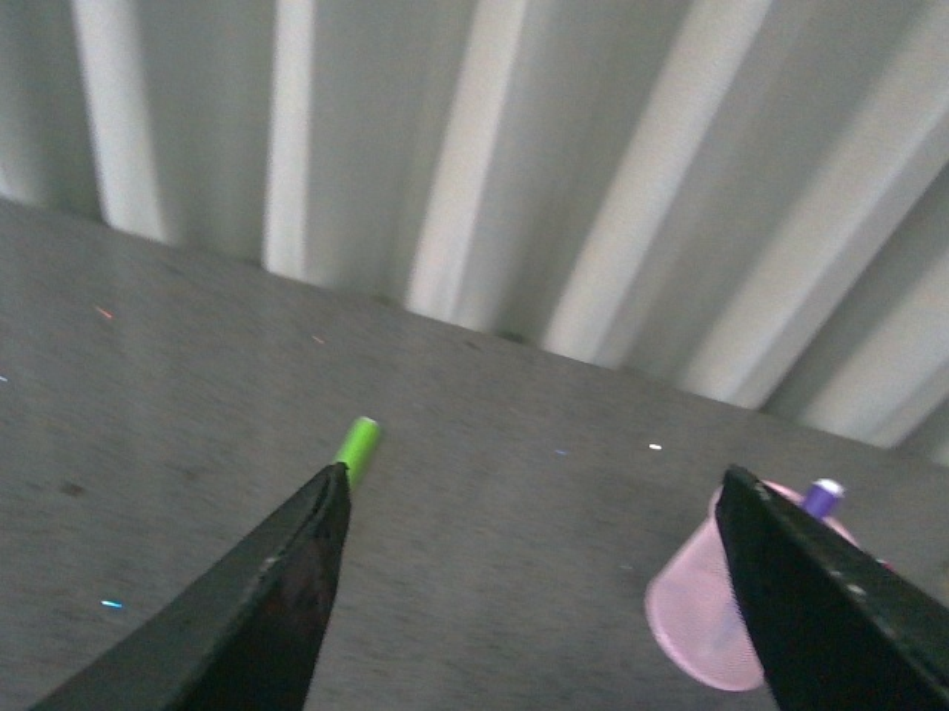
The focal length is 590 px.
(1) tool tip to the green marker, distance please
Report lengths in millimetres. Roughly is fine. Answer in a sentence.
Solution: From the end effector fingertips to the green marker it is 331mm.
